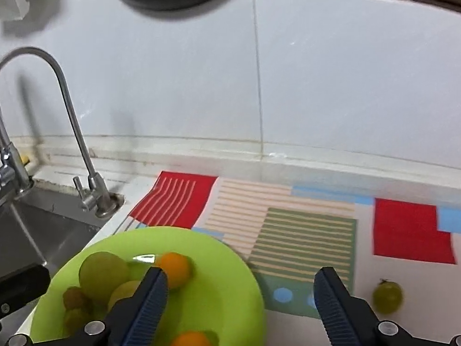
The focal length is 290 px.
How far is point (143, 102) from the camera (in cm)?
38.3
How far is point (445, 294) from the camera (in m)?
0.217
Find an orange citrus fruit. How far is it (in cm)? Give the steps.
Location: (176, 265)
Endpoints: (166, 253), (185, 283)
Size in the image = sqrt((185 - 166)**2 + (283 - 253)**2) = 36 px
Actual size ~ 3.3 cm
Distance = focal length * actual size / size in the image = 290 * 3.3 / 36 = 26.6 cm
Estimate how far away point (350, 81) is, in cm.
28.0
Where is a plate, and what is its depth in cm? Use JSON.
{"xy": [219, 303], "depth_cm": 23.3}
